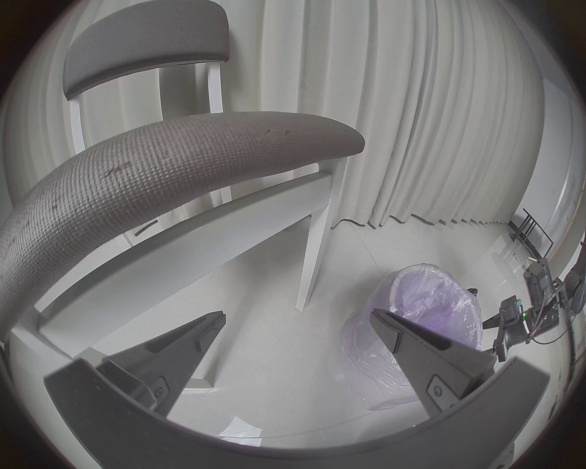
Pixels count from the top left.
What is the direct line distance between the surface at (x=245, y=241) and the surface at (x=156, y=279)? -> Straight line: 6.9 cm.
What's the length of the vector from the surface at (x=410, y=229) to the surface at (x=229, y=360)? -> About 102.7 cm apart.
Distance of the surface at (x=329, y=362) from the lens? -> I'd estimate 32.6 cm.
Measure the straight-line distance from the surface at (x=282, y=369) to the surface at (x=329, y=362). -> Looks like 11.8 cm.
